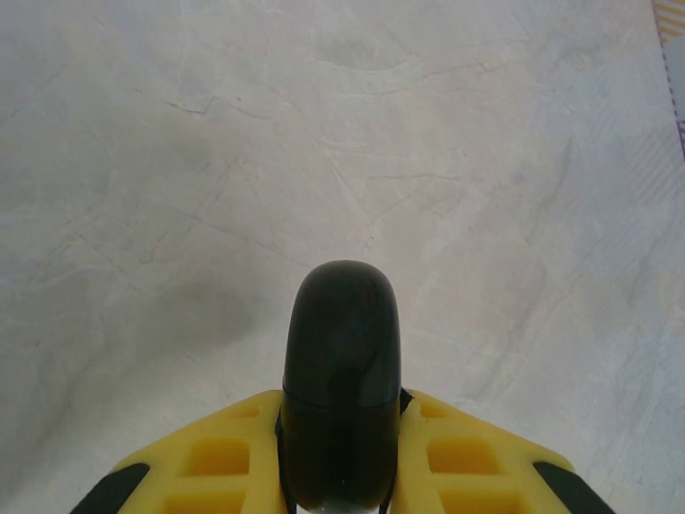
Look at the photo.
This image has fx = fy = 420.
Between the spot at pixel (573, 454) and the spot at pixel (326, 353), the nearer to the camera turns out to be the spot at pixel (326, 353).
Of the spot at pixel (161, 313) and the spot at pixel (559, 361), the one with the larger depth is the spot at pixel (559, 361).
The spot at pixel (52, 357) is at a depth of 0.097 m.
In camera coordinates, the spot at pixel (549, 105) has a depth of 0.256 m.
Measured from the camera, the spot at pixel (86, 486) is 0.099 m away.
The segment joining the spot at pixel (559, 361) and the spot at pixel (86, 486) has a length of 0.228 m.
